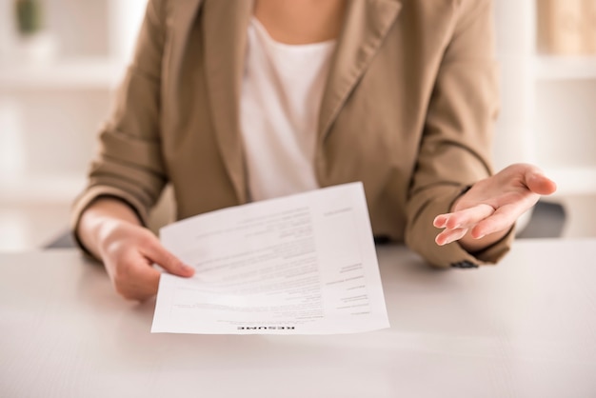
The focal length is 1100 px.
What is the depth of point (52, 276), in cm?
118.4
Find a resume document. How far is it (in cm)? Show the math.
Location: (275, 268)
Opposite edges: (159, 284), (374, 255)
Size in pixels = √((374 − 159)² + (284 − 255)²) = 217 px
True size ≈ 21.0 cm
Depth = focal length × true size ÷ size in pixels = 1100 × 21.0 ÷ 217 = 106.5 cm
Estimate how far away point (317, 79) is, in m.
1.32
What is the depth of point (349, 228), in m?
1.09
